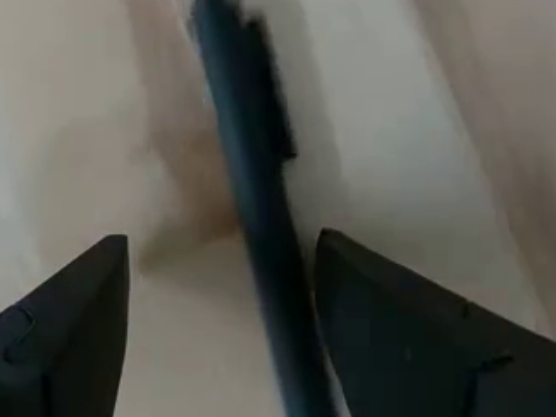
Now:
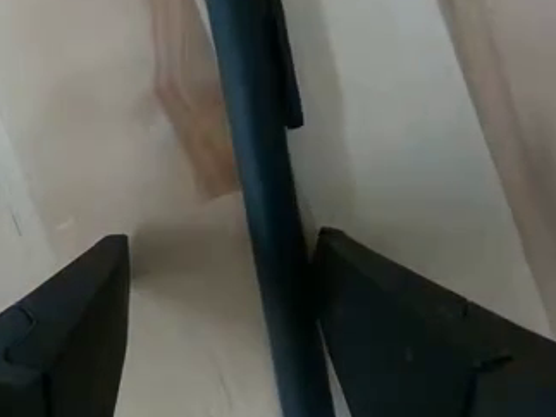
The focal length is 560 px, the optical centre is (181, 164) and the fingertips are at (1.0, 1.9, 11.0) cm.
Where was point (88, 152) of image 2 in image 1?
[88, 198]
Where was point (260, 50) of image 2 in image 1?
[249, 91]
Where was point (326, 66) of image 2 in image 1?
[316, 98]
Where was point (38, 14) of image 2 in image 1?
[34, 69]
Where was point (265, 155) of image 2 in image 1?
[261, 184]
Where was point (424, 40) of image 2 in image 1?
[411, 69]
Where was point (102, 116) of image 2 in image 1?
[100, 163]
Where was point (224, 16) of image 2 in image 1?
[215, 60]
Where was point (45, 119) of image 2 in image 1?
[45, 169]
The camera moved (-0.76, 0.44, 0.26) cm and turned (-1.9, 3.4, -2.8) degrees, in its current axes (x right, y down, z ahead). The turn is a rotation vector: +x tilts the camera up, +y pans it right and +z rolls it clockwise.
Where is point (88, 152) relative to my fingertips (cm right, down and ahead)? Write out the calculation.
Match in image 1: (88, 198)
Lens distortion: small
Corrected for the turn = (88, 198) rotated by (1.9, -3.4, 2.8) degrees = (53, 174)
Parallax in x = 53 − 88 = -35 px
Pixels from centre = 53 − 181 = -128 px
Depth = (focal length × move right − pixels from centre × move ahead) / parallax = (560 × (-0.76) − (-128) × 0.26) / (-35) = (-425.6 − (-33.28)) / (-35) = -392.32 / (-35) = 11.2 cm
Right of the camera = (x − centre x) × depth / focal length = (88 − 181) × 11.2 / 560 = -1.9 cm
Down from the camera = (y − centre y) × depth / focal length = (152 − 164) × 11.2 / 560 = -0.2 cm
From the fingertips = (right, down, depth) − fingertips = (-1.9, -0.2, 11.2) − (1.0, 1.9, 11.0) = (-2.9, -2.1, 0.2) cm
Would closing now pinch that exact spot? no
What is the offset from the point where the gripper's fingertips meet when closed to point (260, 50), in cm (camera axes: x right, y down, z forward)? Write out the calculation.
Match in image 1: (249, 91)
Lens distortion: small
Corrected for the turn = (249, 91) rotated by (1.9, -3.4, 2.8) degrees = (220, 75)
Parallax in x = 220 − 260 = -40 px
Pixels from centre = 220 − 181 = 39 px
Depth = (focal length × move right − pixels from centre × move ahead) / parallax = (560 × (-0.76) − 39 × 0.26) / (-40) = (-425.6 − 10.14) / (-40) = -435.74 / (-40) = 10.9 cm
Right of the camera = (x − centre x) × depth / focal length = (260 − 181) × 10.9 / 560 = 1.5 cm
Down from the camera = (y − centre y) × depth / focal length = (50 − 164) × 10.9 / 560 = -2.2 cm
From the fingertips = (right, down, depth) − fingertips = (1.5, -2.2, 10.9) − (1.0, 1.9, 11.0) = (0.5, -4.1, -0.1) cm
Would closing now pinch that exact spot? no
